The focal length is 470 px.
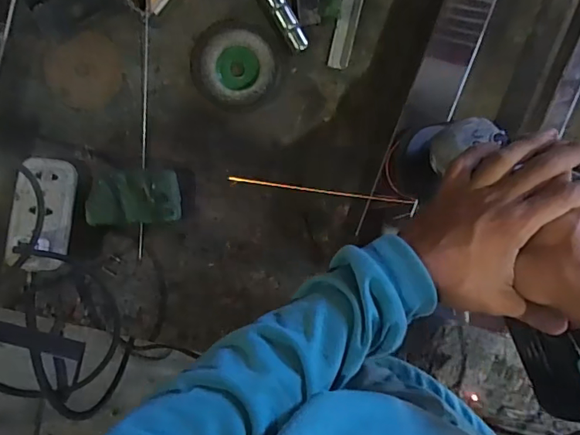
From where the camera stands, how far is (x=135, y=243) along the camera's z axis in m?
0.534

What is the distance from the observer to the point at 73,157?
19.76 inches

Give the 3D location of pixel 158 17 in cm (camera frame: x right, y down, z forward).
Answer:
(-14.4, -21.7, 50.1)

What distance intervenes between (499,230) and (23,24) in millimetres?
486

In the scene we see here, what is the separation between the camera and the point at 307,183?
55.0cm

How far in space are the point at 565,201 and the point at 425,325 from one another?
284mm

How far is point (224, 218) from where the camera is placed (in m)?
0.545

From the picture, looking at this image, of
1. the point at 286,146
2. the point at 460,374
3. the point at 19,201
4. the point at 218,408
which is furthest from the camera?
the point at 460,374

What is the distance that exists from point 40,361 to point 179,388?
0.240m

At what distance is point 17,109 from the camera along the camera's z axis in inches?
18.54

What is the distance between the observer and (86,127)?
506mm

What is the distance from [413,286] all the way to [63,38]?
17.12 inches

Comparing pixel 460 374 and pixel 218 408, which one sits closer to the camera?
pixel 218 408

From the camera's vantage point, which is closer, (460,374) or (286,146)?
(286,146)

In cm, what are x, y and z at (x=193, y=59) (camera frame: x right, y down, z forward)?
(-10.7, -17.5, 51.3)

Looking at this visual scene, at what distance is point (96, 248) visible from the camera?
20.29 inches

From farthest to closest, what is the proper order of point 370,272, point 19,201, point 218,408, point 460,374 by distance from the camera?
point 460,374, point 19,201, point 370,272, point 218,408

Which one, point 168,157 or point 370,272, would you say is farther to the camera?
point 168,157

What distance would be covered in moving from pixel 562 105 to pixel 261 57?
321mm

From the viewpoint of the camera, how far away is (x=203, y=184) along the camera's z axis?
53.7cm

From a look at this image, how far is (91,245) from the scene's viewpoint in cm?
51.1

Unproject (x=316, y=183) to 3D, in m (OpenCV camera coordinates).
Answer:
(0.029, -0.040, 0.551)

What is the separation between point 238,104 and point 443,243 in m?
0.269
